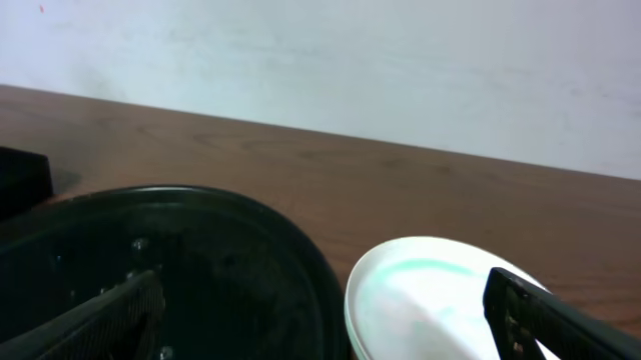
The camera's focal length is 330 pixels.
As far as I can tell, the spot at (228, 317) is 10.6 inches from the camera.
Relative to the camera, the spot at (445, 142) sits at a depth of 23.2 inches.
The estimated distance from the spot at (228, 317) to the spot at (370, 291) is 4.8 inches.
The photo places the spot at (314, 294) at a depth of 11.5 inches.
The photo places the spot at (382, 169) at a depth of 20.2 inches.
